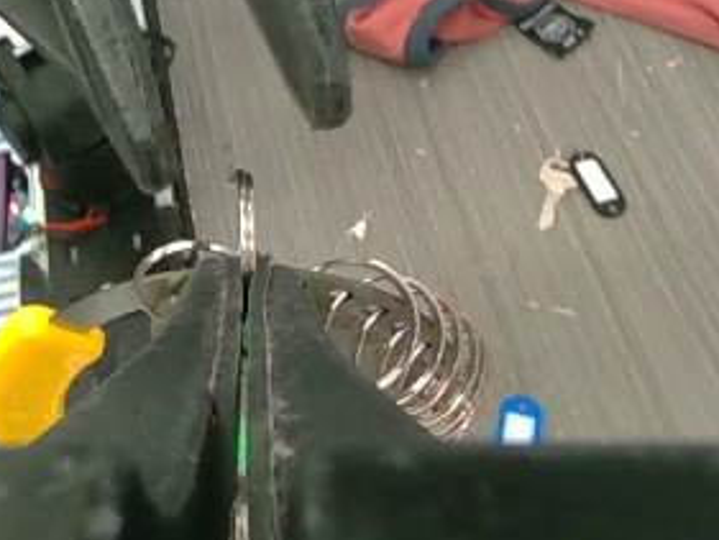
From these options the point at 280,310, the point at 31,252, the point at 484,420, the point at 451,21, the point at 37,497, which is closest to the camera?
the point at 37,497

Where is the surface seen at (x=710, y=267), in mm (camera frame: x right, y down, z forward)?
(201, -3, 605)

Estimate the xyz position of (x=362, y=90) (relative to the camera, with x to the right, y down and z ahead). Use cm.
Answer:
(0.1, -12.0, 66.9)

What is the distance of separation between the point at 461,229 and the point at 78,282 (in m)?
0.232

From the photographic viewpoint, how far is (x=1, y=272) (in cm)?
60.4

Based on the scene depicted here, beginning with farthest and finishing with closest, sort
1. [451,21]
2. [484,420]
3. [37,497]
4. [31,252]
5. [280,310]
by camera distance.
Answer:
[451,21] → [31,252] → [484,420] → [280,310] → [37,497]

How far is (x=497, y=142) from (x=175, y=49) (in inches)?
9.07

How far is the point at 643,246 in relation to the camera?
61.1 centimetres

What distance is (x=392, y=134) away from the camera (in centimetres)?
65.2

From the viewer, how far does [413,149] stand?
2.122ft

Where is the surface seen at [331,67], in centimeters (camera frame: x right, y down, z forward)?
(-0.4, -3.0, 14.7)

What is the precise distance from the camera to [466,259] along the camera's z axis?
0.608 meters

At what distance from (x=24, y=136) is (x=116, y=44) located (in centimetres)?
40.5

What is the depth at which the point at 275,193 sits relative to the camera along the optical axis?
63.1 cm

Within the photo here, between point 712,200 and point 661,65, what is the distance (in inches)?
4.20

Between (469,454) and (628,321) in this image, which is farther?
(628,321)

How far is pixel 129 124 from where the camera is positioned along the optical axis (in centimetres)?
14.1

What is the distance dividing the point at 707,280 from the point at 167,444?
56.2cm

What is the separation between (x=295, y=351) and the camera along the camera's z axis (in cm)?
10.4

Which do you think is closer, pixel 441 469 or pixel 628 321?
pixel 441 469

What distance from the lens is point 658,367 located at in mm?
575

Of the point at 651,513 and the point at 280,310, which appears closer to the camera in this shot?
the point at 651,513

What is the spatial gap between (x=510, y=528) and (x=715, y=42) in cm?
70.2
